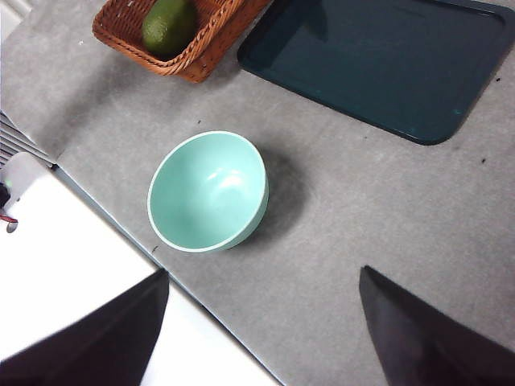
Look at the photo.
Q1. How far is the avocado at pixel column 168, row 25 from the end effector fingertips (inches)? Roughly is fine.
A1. 16

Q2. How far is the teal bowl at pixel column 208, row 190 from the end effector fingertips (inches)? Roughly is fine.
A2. 11

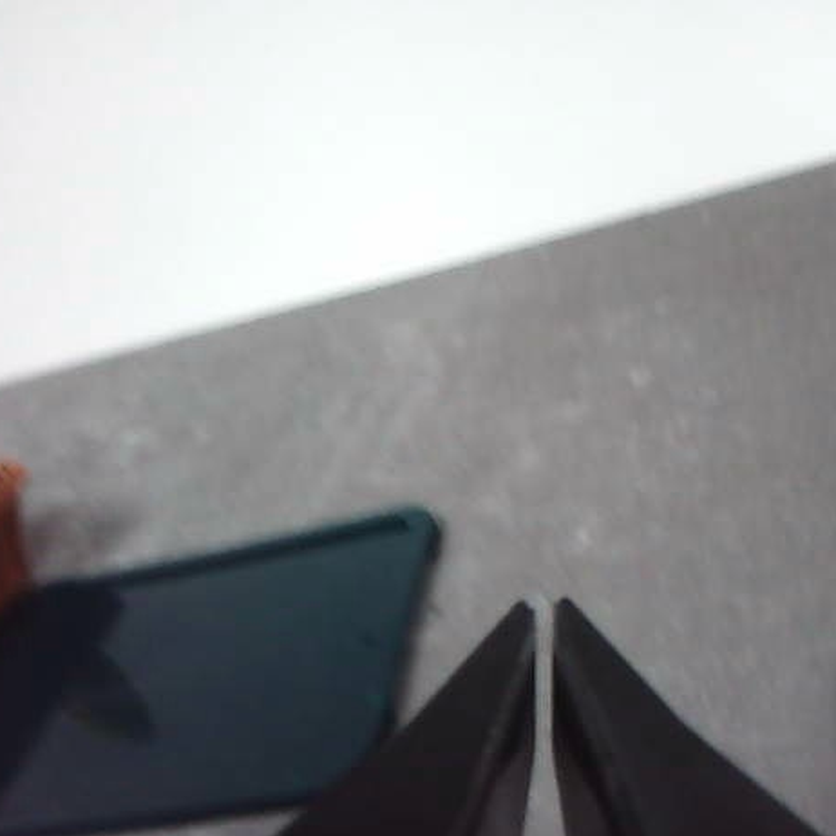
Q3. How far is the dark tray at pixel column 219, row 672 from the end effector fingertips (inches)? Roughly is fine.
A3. 12

